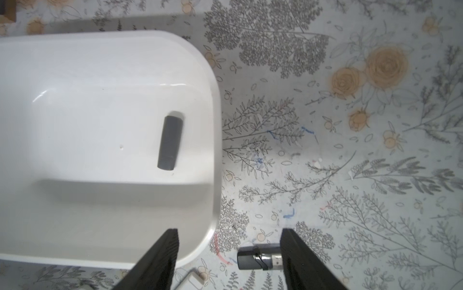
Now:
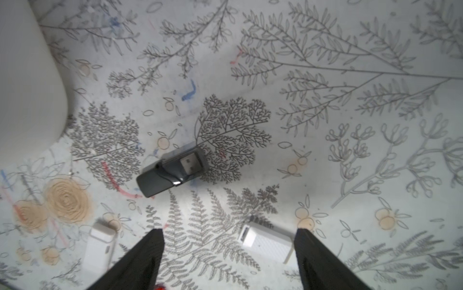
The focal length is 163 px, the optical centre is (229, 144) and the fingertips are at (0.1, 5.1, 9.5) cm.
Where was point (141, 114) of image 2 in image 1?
[254, 215]
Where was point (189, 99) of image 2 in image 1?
[288, 218]
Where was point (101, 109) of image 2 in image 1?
[229, 202]
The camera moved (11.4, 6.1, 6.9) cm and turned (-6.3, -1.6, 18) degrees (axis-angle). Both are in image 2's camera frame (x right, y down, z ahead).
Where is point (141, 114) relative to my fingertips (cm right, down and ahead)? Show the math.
Same point in image 1: (254, 215)
Lens distortion: small
Corrected for the turn = (254, 215) rotated by (6.3, 1.6, -18) degrees = (275, 184)
Disparity in x = 275 - 141 = 134 px
Pixels from centre = 275 - 229 = 46 px
Depth = (focal length * move right - pixels from centre * move ahead) / disparity = (163 * 11.4 - 46 * 6.9) / 134 = (1858.2 - 317.4) / 134 = 1540.8 / 134 = 11.5 cm
Right of the camera = (x - centre x) * depth / focal length = (141 - 229) * 11.5 / 163 = -6.2 cm
Down from the camera = (y - centre y) * depth / focal length = (114 - 144) * 11.5 / 163 = -2.1 cm
From the fingertips = (right, down, depth) - fingertips = (-6.2, -2.1, 11.5) - (0.1, 5.1, 9.5) = (-6.3, -7.2, 2.0) cm
If I closed now, would that point be between the fingertips? no
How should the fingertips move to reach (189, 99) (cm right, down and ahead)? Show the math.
Same point in image 1: (288, 218)
Lens distortion: small
Corrected for the turn = (288, 218) rotated by (6.3, 1.6, -18) degrees = (308, 177)
Disparity in x = 308 - 189 = 119 px
Pixels from centre = 308 - 229 = 79 px
Depth = (focal length * move right - pixels from centre * move ahead) / disparity = (163 * 11.4 - 79 * 6.9) / 119 = (1858.2 - 545.1) / 119 = 1313.1 / 119 = 11.0 cm
Right of the camera: about -2.7 cm
Down from the camera: about -2.9 cm
From the fingertips = (right, down, depth) - fingertips = (-2.7, -2.9, 11.0) - (0.1, 5.1, 9.5) = (-2.8, -8.0, 1.5) cm
If I closed now, would that point be between the fingertips? no
